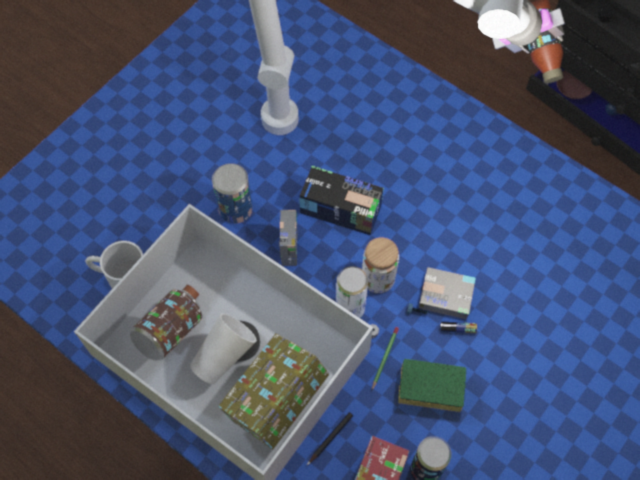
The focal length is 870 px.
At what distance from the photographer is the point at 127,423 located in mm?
2220

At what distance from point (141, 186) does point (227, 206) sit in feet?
0.694

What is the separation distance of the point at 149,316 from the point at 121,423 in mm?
863

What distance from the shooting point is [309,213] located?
1.672 m

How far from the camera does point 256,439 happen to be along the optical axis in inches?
58.71

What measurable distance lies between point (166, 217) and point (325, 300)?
0.393m

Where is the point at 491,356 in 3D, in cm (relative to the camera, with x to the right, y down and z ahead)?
(30.7, 20.9, 155.9)

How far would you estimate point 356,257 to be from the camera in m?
1.646

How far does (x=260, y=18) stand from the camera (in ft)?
4.836

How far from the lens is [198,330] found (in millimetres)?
1579

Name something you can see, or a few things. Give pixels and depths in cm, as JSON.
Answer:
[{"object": "pencil", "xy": [331, 437], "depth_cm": 148.5}]

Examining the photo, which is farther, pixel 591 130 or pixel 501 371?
pixel 591 130

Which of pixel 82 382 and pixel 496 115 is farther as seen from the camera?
pixel 82 382

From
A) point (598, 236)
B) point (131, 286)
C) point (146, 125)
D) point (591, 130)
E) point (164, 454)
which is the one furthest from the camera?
point (591, 130)

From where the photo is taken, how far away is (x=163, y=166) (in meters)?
1.735

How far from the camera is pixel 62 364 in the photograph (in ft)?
7.512

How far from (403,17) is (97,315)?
1691 mm

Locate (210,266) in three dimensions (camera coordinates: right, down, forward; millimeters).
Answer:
(-206, 50, 1635)
